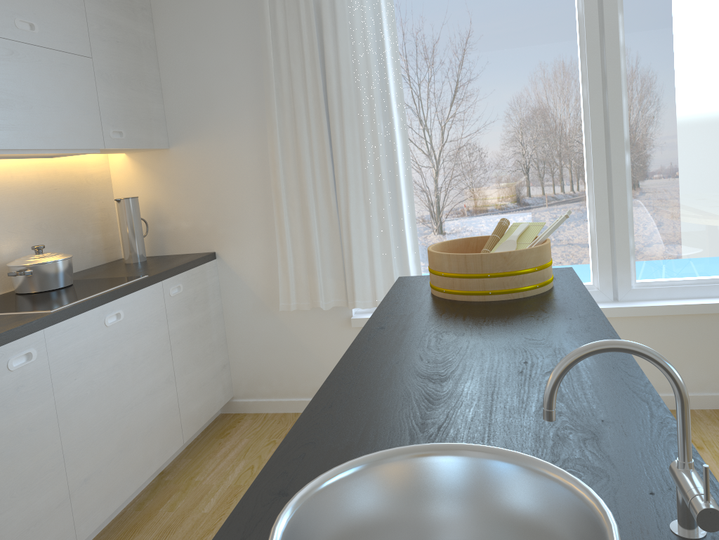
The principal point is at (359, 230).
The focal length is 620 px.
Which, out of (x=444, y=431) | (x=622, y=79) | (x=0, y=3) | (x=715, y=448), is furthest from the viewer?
(x=622, y=79)

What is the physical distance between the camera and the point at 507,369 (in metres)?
1.21

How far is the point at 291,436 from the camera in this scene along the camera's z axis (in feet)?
3.30

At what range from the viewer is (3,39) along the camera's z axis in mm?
2338

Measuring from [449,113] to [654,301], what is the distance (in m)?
1.39

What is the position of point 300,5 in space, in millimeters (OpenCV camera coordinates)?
(-298, -1141, 3158)

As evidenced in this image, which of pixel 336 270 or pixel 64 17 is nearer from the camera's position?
pixel 64 17

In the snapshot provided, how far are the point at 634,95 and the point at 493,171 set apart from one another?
2.50 ft

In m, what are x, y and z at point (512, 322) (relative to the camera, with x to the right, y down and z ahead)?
(0.38, 0.23, 1.53)

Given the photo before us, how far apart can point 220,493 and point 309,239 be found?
1.28 meters

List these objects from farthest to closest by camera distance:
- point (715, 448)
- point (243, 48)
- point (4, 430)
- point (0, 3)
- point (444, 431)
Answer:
point (243, 48)
point (715, 448)
point (0, 3)
point (4, 430)
point (444, 431)

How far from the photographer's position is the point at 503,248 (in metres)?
1.96

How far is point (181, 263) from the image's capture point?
125 inches

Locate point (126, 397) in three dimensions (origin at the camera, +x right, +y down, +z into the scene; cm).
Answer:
(-97, 70, 260)

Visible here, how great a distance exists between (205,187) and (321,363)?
1.18 meters

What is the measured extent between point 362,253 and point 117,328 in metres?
1.24

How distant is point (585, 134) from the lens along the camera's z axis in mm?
3102

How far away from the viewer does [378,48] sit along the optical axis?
3.16m

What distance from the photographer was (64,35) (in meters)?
2.69

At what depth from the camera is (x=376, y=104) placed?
3.13 metres

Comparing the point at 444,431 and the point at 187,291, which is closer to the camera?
the point at 444,431

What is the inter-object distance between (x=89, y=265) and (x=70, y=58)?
3.77 ft
